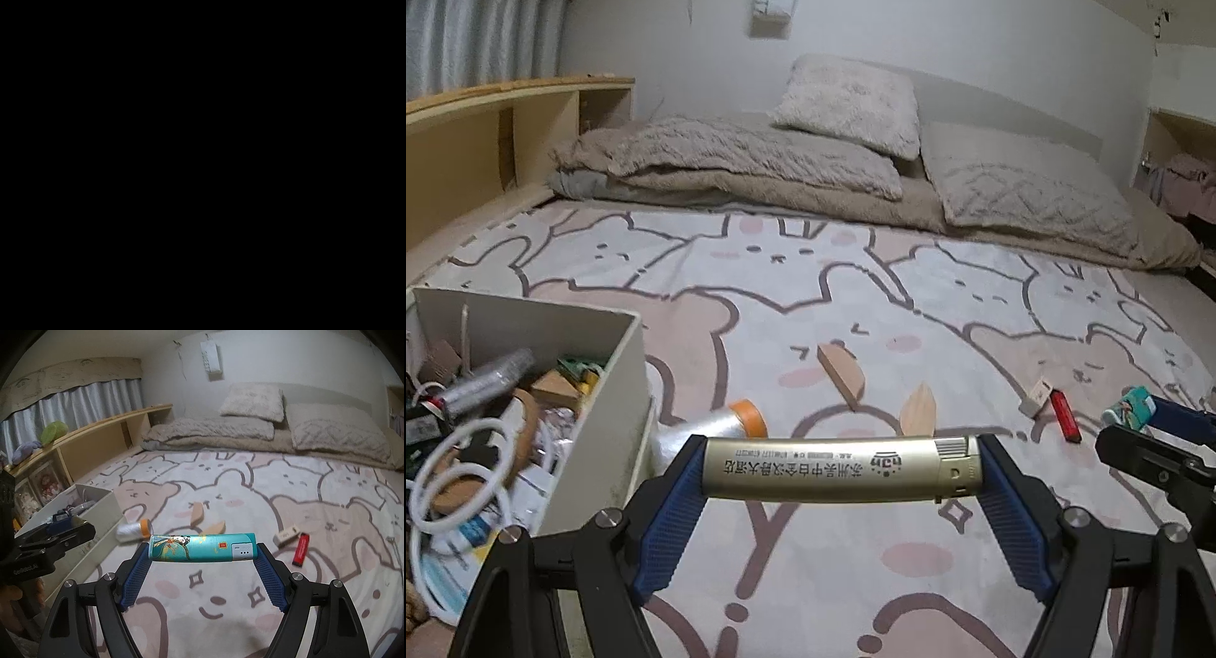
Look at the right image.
camera proximity the point at x=1036, y=56 vs the point at x=659, y=523: point at x=659, y=523
camera proximity the point at x=685, y=71 vs the gold lighter @ x=843, y=467: gold lighter @ x=843, y=467
camera proximity the point at x=726, y=598 vs the point at x=669, y=473: point at x=669, y=473
